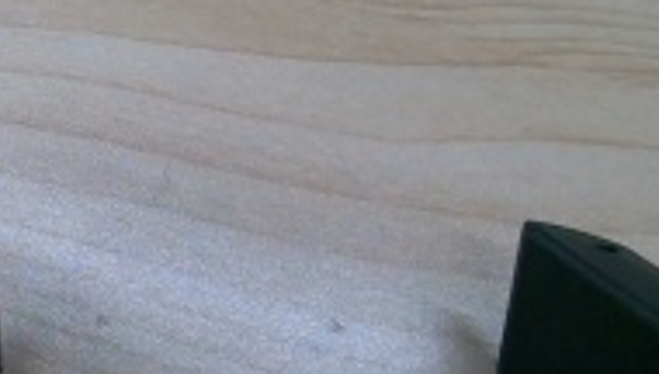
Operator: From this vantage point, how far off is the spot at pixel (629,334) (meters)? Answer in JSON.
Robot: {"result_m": 0.076}
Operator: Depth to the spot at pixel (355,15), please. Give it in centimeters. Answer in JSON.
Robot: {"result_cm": 14.1}
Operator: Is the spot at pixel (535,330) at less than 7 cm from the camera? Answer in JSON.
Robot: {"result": false}
